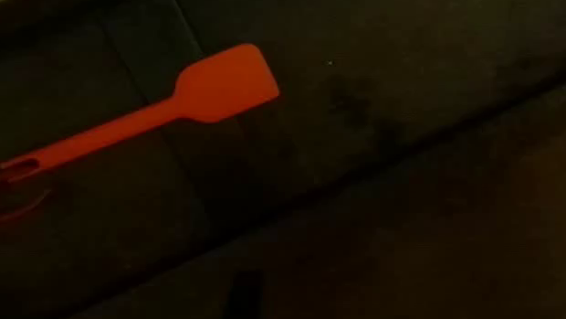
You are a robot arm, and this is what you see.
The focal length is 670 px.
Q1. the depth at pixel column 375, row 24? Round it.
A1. About 61 cm.

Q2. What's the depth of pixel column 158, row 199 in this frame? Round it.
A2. About 65 cm.

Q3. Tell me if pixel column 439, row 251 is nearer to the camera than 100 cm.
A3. Yep.

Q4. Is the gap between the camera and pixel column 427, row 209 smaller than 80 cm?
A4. Yep.

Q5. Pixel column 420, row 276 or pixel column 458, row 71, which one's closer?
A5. Pixel column 420, row 276.

